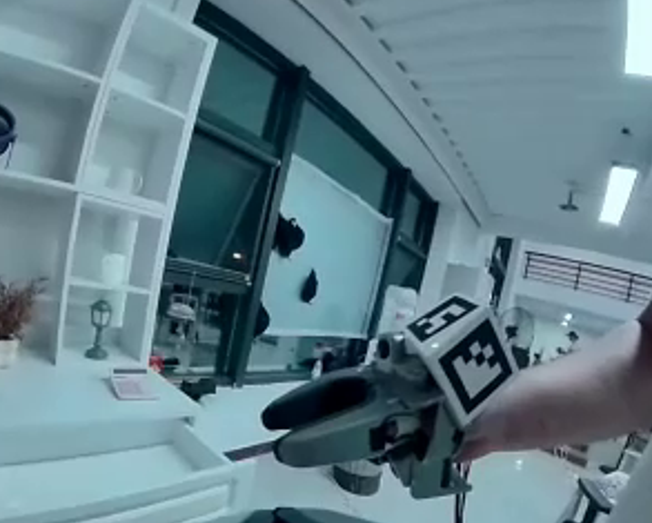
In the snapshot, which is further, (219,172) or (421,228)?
(421,228)

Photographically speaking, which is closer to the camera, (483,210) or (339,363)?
(339,363)

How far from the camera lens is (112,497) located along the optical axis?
35.5cm

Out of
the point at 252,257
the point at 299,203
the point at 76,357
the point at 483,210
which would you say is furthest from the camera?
the point at 483,210

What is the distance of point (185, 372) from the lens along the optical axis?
1889mm

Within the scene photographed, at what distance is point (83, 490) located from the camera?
44.7 centimetres

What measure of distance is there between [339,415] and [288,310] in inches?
89.16

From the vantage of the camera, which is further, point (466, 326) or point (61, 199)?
point (61, 199)

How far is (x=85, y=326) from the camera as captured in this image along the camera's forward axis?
98.6 cm

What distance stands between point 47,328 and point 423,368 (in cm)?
115.0

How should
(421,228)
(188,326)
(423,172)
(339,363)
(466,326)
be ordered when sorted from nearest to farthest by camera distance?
(466,326), (188,326), (339,363), (423,172), (421,228)

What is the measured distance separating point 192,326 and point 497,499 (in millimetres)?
2496

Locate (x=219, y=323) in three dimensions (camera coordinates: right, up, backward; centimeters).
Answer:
(-69.4, -39.2, -209.3)

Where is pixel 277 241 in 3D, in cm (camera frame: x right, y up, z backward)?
(-32.5, 14.1, -229.6)

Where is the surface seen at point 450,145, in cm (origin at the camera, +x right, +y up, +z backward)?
(124.0, 117.3, -342.5)

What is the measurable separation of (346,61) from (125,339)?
215.3cm

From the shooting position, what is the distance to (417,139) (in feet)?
9.994

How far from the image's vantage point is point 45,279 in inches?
28.26

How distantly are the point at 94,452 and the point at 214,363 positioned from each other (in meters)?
1.570

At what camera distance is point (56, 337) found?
737 mm

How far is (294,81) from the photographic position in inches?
89.32

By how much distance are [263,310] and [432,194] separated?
2806 millimetres

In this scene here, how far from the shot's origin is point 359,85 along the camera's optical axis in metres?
2.451
